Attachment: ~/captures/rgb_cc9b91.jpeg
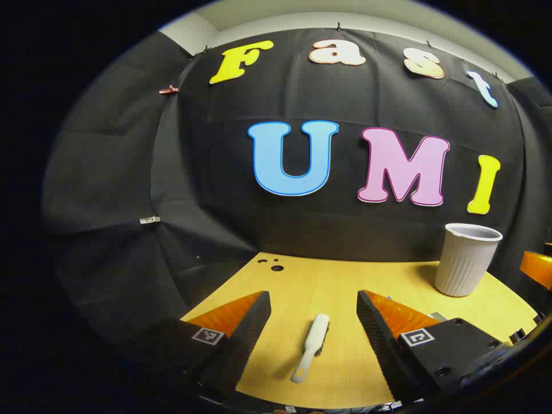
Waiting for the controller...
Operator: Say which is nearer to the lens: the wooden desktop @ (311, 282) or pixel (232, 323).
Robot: Looks like pixel (232, 323).
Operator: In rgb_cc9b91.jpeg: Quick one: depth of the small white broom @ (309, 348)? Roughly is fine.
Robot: The depth is 26 cm.
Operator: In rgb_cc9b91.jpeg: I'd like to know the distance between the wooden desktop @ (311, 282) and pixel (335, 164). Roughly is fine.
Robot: Around 51 cm, point to point.
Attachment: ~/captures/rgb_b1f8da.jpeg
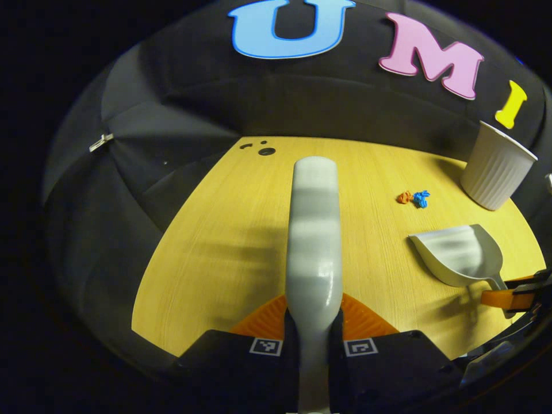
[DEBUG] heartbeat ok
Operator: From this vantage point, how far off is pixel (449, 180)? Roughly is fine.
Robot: 38 cm.
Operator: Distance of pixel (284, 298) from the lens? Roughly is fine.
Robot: Looks like 12 cm.
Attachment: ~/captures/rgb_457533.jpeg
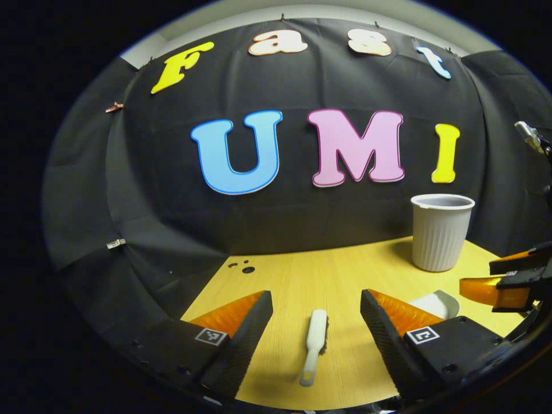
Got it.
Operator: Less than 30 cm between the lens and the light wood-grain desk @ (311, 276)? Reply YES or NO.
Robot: NO
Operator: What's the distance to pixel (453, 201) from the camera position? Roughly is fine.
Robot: 43 cm.
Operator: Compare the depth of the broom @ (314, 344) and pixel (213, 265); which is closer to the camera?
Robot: The broom @ (314, 344) is nearer the lens.
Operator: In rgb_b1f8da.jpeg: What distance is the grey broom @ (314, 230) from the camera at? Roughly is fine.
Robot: Estimated at 12 cm.
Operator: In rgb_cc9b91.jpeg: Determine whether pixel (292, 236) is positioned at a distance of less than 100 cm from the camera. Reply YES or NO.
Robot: YES
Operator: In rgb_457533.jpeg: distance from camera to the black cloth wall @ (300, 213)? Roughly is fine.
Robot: I'd estimate 63 cm.
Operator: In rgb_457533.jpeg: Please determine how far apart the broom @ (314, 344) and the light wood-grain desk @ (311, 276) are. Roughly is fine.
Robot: That's roughly 33 cm.
